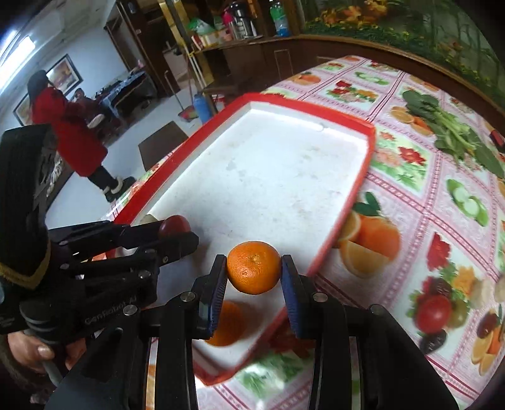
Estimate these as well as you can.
> Planning a pinch grasp: is the orange narrower than the 10 millimetres finger gap? Yes or no?
no
> What is the distance between the camera and the orange (mm)?
Roughly 103 millimetres from the viewpoint.
